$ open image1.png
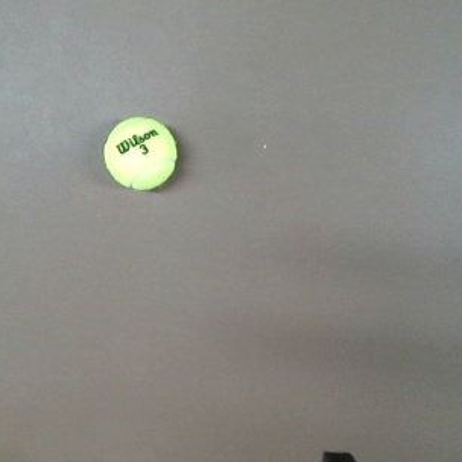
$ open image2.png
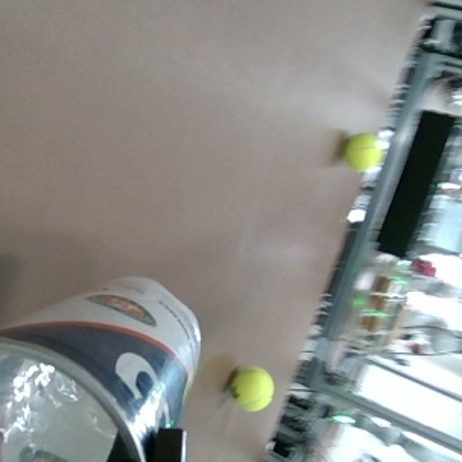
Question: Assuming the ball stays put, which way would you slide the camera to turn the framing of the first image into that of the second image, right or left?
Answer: left

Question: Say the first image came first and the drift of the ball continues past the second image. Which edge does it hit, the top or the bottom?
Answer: the bottom

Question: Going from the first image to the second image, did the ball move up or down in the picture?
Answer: down

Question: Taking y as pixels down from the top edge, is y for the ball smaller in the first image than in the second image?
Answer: yes

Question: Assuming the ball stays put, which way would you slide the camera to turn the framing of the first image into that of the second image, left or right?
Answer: left

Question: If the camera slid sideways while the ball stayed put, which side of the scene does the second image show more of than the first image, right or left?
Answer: left

